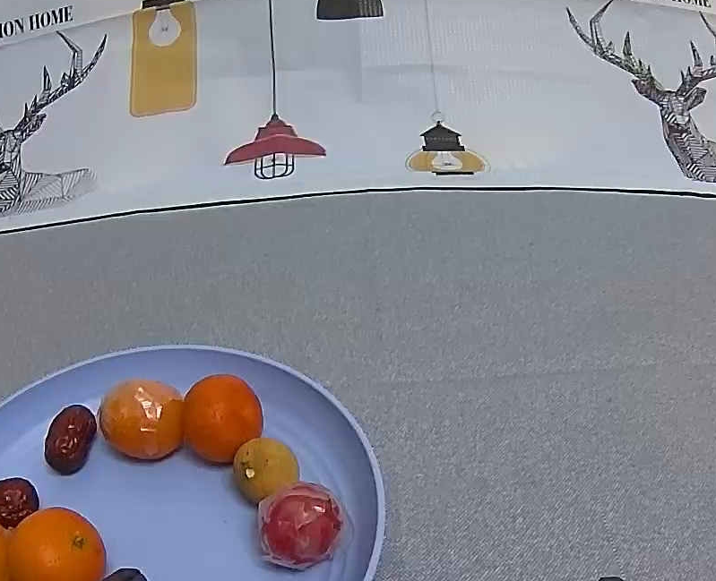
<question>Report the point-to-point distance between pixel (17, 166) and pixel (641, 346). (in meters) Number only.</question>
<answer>0.532</answer>
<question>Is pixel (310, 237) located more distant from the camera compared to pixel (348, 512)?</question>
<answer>Yep.</answer>
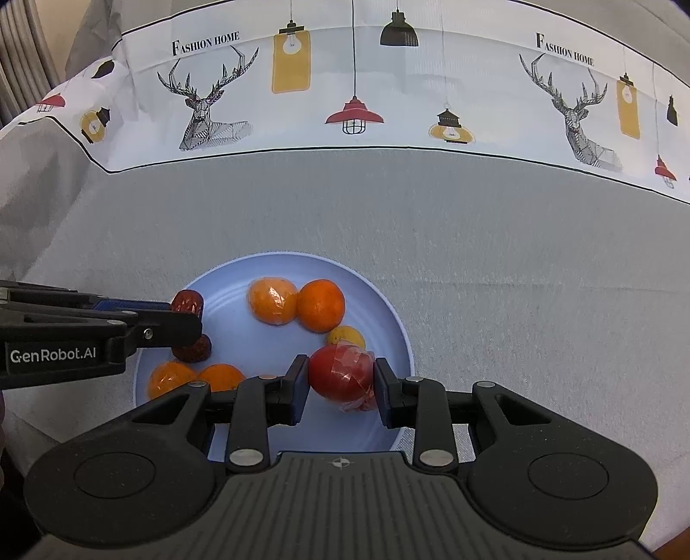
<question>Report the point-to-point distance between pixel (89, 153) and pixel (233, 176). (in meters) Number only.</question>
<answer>0.295</answer>
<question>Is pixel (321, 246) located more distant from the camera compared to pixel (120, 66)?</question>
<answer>Nope.</answer>
